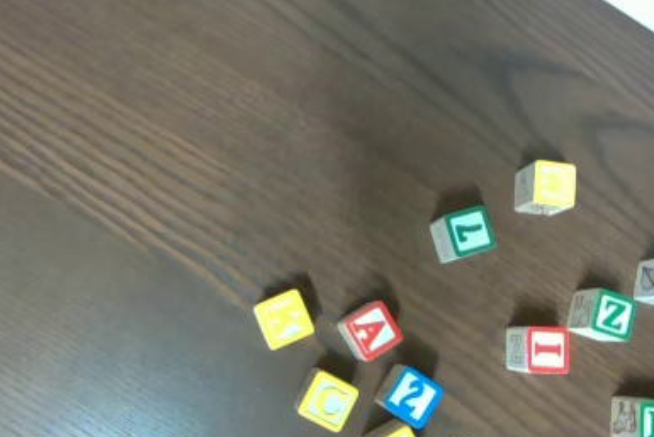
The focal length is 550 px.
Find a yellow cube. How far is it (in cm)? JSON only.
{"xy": [282, 315], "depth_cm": 34.8}
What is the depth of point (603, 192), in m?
0.417
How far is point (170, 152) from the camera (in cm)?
38.0
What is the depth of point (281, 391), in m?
0.373
